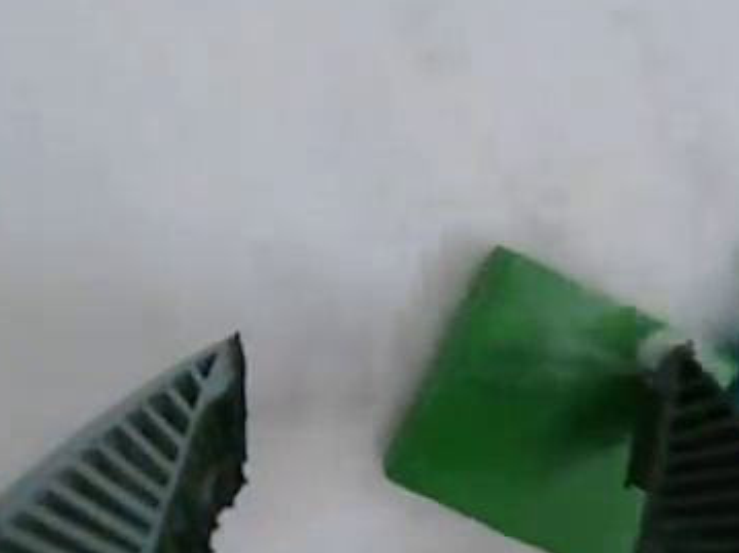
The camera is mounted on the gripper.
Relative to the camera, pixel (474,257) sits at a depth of 130 mm.
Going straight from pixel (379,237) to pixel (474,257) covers 13 mm.
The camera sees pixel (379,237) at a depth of 129 mm.
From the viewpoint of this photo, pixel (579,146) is 127 mm away.
